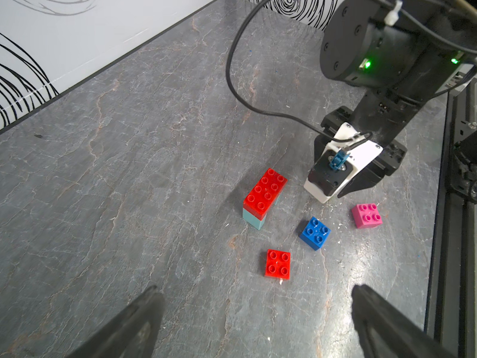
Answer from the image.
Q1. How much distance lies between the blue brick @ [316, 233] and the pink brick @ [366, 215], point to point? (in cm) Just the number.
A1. 8.4

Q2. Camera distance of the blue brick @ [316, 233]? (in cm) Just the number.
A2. 29.3

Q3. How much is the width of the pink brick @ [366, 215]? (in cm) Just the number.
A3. 3.7

